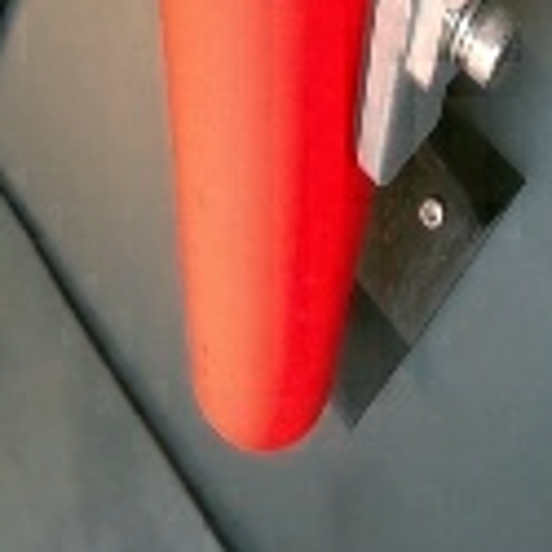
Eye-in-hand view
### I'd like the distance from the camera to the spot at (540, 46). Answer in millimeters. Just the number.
280

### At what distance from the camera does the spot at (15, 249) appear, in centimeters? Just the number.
44.3

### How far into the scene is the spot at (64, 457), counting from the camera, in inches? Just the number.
16.2

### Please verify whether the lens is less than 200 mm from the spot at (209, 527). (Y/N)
N

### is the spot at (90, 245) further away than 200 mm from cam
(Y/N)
Y

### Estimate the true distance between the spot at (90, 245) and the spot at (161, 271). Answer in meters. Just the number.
0.056

